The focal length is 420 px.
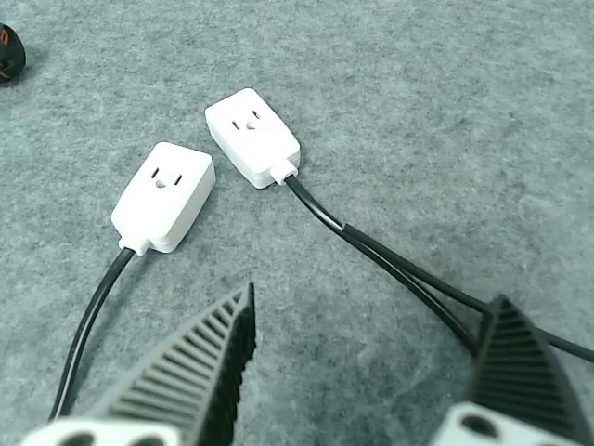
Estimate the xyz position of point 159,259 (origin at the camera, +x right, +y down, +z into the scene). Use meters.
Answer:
(-0.062, 0.016, 0.192)

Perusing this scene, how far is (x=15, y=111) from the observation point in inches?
9.01

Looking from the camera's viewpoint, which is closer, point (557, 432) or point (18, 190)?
point (557, 432)

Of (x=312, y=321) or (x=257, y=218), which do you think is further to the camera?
(x=257, y=218)

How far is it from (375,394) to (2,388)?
0.494ft

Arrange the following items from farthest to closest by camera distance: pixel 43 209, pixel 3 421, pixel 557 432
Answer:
pixel 43 209
pixel 3 421
pixel 557 432

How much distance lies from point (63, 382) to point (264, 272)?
0.294 feet

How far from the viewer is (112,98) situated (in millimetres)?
235

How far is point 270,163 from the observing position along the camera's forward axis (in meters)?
0.197

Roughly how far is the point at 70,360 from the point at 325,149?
154 millimetres

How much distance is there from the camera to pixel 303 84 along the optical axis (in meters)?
0.245

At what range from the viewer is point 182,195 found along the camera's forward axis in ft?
0.600

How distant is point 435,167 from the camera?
0.224 metres

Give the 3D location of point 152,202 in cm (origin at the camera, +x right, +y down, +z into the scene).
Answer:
(-6.1, -1.0, 18.0)

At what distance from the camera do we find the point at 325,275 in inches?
7.49

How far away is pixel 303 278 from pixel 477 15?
0.730 ft

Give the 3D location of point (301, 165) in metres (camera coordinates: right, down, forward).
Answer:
(0.003, -0.031, 0.220)

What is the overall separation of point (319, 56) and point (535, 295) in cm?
17.5

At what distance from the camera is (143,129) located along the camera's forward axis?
22.5cm

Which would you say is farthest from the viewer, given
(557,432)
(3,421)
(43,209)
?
(43,209)

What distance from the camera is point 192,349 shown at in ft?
0.301

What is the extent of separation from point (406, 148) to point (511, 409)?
0.168 meters

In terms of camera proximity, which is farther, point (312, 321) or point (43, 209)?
point (43, 209)
